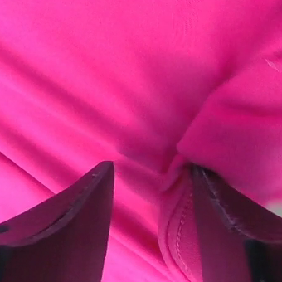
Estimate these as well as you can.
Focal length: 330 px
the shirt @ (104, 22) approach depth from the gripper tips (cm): 3.4
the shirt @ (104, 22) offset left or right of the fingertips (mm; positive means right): -18
